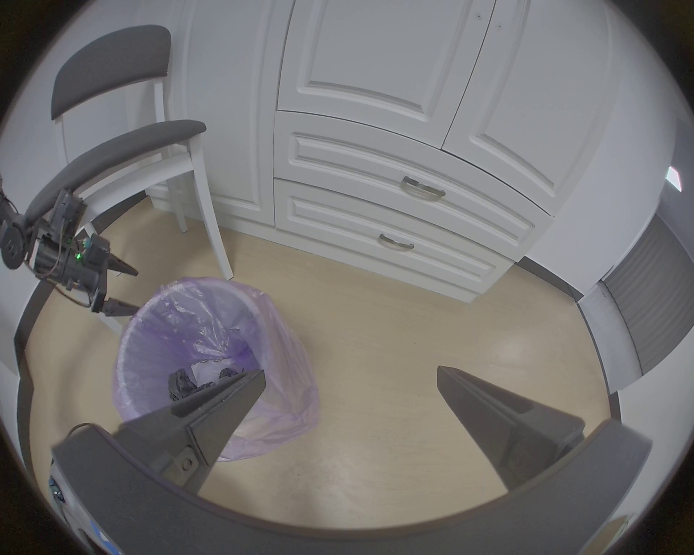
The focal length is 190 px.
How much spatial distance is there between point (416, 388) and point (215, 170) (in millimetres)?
900

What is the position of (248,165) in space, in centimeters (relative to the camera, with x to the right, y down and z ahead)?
(-29.2, -33.2, 46.2)

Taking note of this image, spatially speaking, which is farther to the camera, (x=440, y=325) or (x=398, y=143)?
(x=440, y=325)

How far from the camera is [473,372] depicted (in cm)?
49.0

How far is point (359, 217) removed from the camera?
0.524 meters

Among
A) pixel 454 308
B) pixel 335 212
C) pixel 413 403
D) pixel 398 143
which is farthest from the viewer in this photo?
pixel 454 308

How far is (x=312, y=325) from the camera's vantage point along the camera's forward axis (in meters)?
0.503

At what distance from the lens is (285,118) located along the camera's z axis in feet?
1.160

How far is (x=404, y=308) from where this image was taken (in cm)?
60.4

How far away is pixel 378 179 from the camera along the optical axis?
42.9cm

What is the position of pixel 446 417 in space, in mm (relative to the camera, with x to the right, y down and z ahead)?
(265, 372, 389)

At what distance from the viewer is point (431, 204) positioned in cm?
43.8

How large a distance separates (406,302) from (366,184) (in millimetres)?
399

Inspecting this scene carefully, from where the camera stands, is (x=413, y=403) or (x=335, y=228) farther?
(x=335, y=228)

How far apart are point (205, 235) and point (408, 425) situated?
93.3 centimetres

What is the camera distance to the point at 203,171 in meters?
0.291

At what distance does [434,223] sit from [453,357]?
411 millimetres

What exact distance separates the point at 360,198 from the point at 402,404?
54.3cm

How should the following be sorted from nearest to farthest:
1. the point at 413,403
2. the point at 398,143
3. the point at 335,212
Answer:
the point at 398,143 < the point at 413,403 < the point at 335,212

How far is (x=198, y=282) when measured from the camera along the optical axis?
0.244 metres

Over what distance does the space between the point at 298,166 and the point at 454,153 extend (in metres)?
0.388

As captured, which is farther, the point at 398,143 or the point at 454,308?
the point at 454,308

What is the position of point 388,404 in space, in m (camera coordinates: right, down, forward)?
(0.101, 0.309, 0.400)
